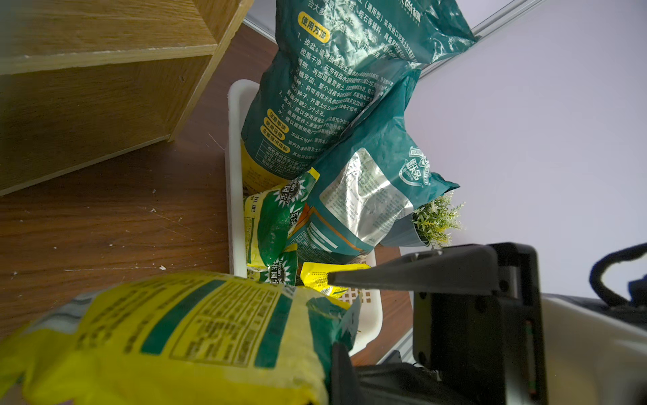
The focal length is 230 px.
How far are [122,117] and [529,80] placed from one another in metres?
0.87

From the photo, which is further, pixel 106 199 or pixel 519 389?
pixel 106 199

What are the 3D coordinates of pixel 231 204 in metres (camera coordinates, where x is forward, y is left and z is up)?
(0.248, 0.100, 0.008)

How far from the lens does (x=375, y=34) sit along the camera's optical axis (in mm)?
212

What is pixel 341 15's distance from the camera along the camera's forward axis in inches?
7.60

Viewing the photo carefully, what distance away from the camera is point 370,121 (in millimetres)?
259

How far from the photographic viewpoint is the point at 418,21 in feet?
0.71

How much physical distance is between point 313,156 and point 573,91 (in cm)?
69.6

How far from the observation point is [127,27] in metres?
0.15

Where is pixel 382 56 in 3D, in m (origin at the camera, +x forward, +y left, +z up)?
(0.226, -0.059, 0.146)

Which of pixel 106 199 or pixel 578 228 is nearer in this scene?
pixel 106 199

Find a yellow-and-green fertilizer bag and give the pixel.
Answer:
(192, 333)

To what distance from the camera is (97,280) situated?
23.2 centimetres

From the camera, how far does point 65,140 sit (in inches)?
8.84

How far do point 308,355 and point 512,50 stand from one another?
86.5 centimetres

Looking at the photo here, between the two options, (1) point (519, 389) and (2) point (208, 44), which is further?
(2) point (208, 44)

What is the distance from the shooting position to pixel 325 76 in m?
0.22

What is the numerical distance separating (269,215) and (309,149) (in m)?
0.10
